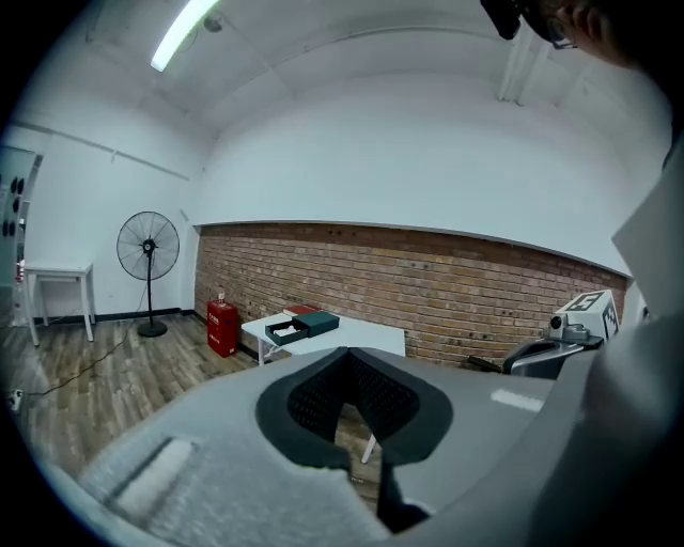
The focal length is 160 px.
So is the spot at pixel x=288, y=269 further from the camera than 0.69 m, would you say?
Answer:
yep
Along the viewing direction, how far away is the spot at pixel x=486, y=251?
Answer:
Estimated at 0.9 m.
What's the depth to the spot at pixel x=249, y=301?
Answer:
It's about 1.5 m away.
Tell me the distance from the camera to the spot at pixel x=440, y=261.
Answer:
The depth is 1.0 m.
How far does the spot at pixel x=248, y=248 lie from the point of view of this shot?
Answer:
Roughly 1.6 m from the viewpoint.
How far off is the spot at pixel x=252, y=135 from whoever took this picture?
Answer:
I'd estimate 1.5 m.
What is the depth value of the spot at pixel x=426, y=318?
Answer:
Depth: 1.0 m.
